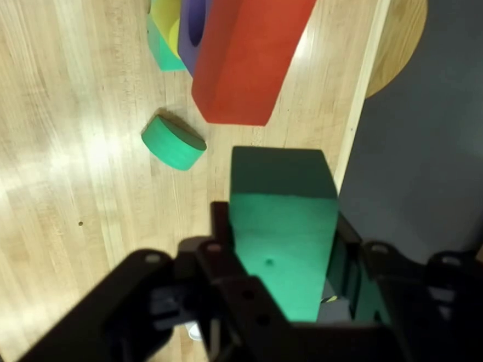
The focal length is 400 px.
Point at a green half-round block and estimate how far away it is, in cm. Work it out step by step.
Position in the image: (174, 145)
Edge pixels: (144, 130), (197, 159)
Span in pixels = √((197 - 144)² + (159 - 130)²) = 60 px
Real span ≈ 7.4 cm
Depth = focal length × real span / span in pixels = 400 × 7.4 / 60 = 49.3 cm
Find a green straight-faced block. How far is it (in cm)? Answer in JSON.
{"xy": [280, 245], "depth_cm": 14.9}
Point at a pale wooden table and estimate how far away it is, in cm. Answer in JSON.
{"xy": [15, 179], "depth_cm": 49.9}
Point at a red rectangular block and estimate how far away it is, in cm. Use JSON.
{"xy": [254, 53], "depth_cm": 19.3}
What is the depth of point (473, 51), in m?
1.966
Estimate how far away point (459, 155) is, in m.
2.406
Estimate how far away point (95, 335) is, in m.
0.087
